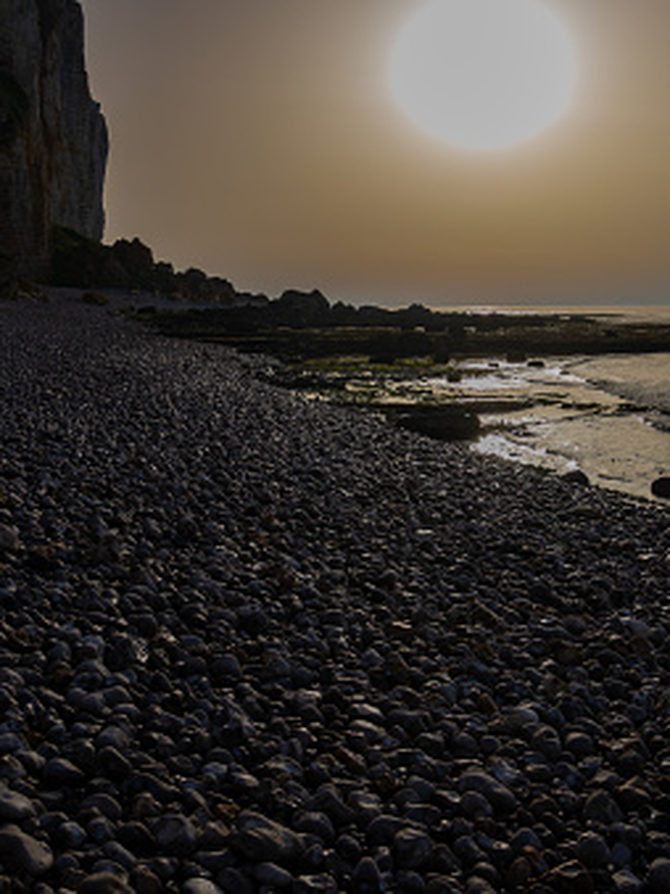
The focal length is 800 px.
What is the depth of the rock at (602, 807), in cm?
533.2
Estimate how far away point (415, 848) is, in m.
4.688
